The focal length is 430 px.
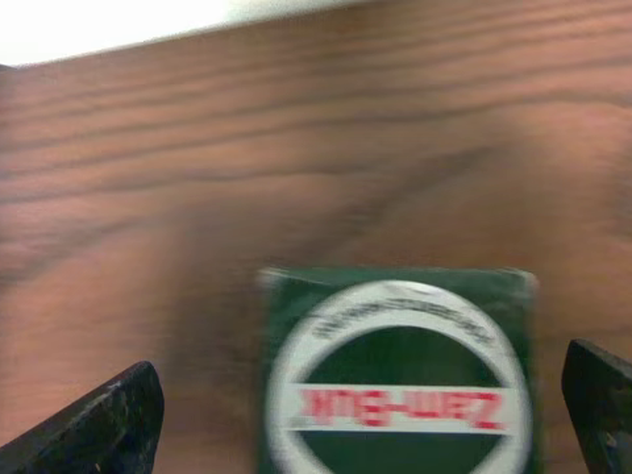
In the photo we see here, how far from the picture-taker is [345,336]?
0.311 ft

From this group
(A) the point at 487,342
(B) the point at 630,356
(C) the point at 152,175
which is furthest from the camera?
(C) the point at 152,175

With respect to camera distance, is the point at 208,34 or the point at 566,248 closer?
the point at 566,248

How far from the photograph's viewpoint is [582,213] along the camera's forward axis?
0.415 ft

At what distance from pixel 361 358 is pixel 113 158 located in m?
0.104

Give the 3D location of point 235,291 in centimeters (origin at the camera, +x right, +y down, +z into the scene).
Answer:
(-2.4, 1.6, 12.9)

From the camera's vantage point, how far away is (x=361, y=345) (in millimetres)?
94

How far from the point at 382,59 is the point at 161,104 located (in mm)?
76

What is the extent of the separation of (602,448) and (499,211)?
0.072 meters

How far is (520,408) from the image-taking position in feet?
0.291

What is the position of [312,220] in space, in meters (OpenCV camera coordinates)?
(-0.001, -0.005, 0.133)

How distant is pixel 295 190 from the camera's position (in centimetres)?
13.5

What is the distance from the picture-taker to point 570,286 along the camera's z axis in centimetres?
12.2

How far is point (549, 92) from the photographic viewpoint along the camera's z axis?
0.452ft

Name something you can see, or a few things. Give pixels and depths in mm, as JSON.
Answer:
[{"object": "small green tin", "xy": [396, 377], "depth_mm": 92}]

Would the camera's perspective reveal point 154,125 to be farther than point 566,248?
Yes

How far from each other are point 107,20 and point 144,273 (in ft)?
0.258

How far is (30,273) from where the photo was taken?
135 mm
